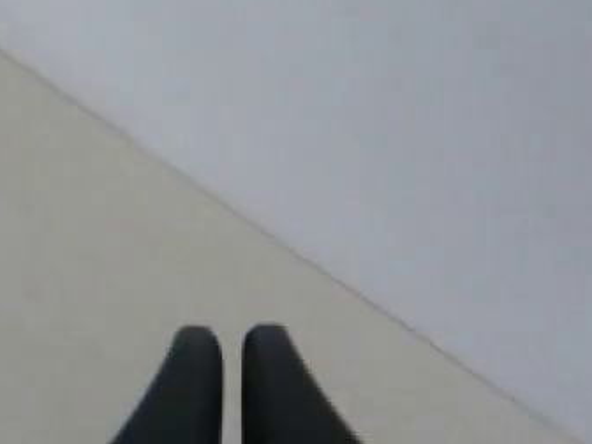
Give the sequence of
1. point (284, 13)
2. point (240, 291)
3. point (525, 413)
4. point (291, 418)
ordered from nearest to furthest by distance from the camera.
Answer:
point (291, 418), point (284, 13), point (240, 291), point (525, 413)

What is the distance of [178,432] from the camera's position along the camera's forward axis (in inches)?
3.53

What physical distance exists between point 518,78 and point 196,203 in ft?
0.618

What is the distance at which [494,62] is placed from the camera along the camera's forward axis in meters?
0.385

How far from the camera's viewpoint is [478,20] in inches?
14.60

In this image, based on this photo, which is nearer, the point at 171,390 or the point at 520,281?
the point at 171,390

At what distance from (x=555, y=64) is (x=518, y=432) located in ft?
0.890

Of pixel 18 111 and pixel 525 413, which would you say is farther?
pixel 525 413

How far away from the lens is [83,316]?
0.401 meters

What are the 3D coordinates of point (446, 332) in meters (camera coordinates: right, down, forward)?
(0.089, 0.065, 0.533)

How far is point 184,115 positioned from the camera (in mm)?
448

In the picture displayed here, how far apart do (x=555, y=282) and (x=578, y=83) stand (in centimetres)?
13.5

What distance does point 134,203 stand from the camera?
1.489 ft

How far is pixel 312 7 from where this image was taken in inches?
15.15

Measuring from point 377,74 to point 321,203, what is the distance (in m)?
0.095

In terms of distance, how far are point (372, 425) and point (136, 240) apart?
6.49 inches

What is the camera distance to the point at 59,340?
1.267ft

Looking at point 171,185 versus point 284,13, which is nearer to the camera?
point 284,13

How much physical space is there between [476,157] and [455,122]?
0.024 metres

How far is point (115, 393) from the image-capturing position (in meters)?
0.392

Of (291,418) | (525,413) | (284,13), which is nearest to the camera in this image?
(291,418)

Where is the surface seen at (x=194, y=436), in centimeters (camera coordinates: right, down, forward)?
(-1.0, 2.1, 8.9)

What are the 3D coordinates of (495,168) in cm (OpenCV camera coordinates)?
(9.7, -2.7, 42.9)
